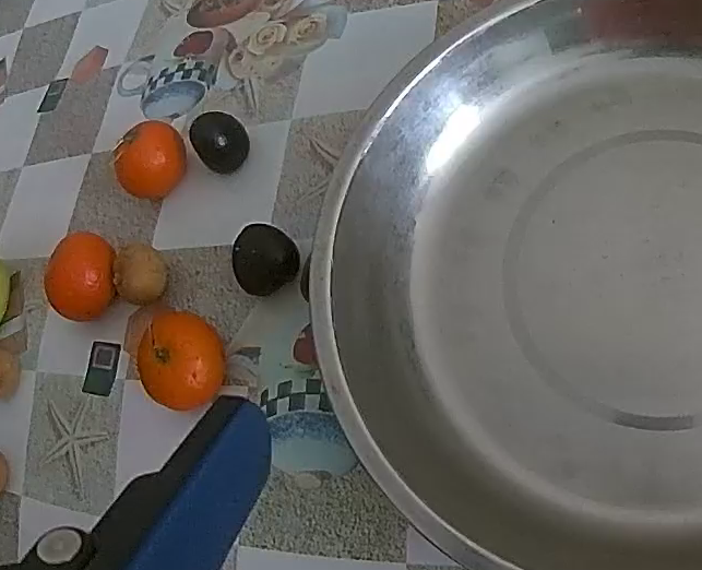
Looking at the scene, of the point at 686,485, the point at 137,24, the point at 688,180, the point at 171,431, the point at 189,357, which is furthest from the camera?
the point at 137,24

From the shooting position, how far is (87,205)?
0.345 metres

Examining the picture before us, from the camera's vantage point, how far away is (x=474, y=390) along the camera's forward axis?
228 mm

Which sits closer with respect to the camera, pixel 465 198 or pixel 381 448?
pixel 381 448

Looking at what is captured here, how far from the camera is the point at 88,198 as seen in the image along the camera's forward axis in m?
0.347

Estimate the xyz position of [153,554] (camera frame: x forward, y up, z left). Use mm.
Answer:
(80, -34, 28)

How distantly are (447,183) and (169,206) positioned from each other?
14.1 centimetres

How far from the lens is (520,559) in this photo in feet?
0.571

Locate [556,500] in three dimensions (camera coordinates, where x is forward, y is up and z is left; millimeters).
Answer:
(203, -71, -63)

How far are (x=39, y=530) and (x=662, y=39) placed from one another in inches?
14.04

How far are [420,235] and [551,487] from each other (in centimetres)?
10.4

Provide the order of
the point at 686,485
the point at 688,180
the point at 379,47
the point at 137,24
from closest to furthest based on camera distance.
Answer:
the point at 686,485
the point at 688,180
the point at 379,47
the point at 137,24

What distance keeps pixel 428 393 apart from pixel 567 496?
0.059 meters

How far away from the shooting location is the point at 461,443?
0.719ft

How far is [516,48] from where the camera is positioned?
249 mm

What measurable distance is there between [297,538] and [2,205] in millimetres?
283

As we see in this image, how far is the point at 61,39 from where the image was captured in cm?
42.6

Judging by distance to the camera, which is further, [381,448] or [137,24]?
[137,24]

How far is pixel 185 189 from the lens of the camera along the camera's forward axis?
318mm

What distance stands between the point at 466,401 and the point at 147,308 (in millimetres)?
155

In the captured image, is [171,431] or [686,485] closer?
[686,485]

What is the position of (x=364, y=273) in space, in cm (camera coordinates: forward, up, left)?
(23.9, 0.4, -0.5)

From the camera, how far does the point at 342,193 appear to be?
9.43 inches
